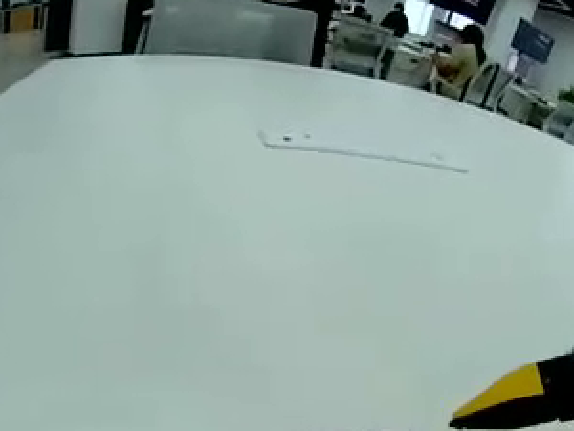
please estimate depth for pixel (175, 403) 17.9 cm
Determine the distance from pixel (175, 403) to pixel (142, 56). 86.5 cm
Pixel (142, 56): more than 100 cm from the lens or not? no
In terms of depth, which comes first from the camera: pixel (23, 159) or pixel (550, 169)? pixel (23, 159)
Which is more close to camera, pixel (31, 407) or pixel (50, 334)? pixel (31, 407)
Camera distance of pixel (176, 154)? 41.2 cm
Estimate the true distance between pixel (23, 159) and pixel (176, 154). 17.9 cm
